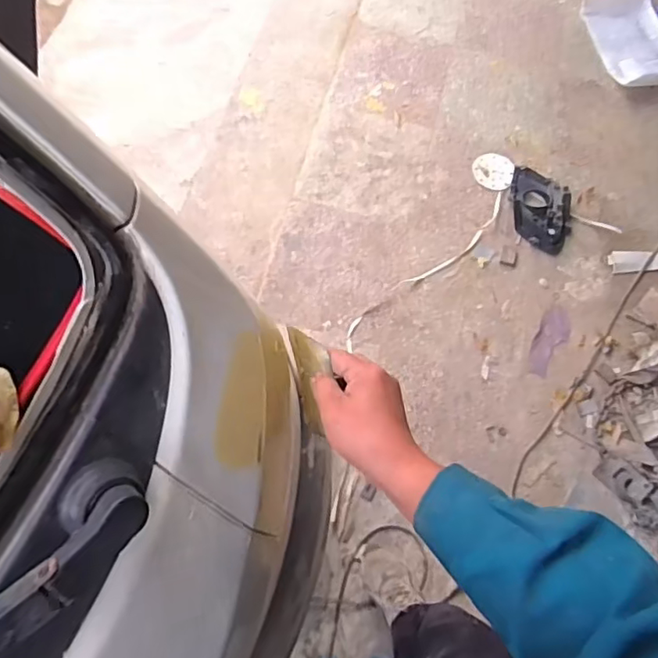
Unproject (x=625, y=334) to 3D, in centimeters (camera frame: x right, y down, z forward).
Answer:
(86.2, 1.3, 156.1)

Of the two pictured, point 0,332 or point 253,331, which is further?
point 253,331

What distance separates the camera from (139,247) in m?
0.456

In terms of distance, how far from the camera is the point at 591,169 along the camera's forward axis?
174.6cm

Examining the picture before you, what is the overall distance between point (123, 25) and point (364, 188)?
1.219m

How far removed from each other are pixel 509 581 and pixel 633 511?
119.3cm

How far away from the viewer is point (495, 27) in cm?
200.6

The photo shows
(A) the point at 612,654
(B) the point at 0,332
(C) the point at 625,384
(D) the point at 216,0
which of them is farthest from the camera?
(D) the point at 216,0

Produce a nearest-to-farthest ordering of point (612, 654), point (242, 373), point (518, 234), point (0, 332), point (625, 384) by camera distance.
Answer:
point (612, 654)
point (0, 332)
point (242, 373)
point (625, 384)
point (518, 234)

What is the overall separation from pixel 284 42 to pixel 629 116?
127.2cm

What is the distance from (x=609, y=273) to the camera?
1648mm

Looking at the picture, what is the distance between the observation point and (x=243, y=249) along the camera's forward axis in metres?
1.698

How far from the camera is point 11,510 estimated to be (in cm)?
42.4

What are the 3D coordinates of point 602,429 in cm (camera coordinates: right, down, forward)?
(74.9, 26.7, 149.6)

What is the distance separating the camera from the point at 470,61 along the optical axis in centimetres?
193.8

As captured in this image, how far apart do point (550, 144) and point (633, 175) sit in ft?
0.970

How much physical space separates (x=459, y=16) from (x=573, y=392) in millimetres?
1466

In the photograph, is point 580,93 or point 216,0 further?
point 216,0

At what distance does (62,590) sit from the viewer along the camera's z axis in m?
0.400

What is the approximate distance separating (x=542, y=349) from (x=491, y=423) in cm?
27.6

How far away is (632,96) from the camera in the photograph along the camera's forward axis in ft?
6.163

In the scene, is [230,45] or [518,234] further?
[230,45]

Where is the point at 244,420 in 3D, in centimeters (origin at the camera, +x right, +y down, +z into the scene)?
(-7.3, 7.8, 52.5)
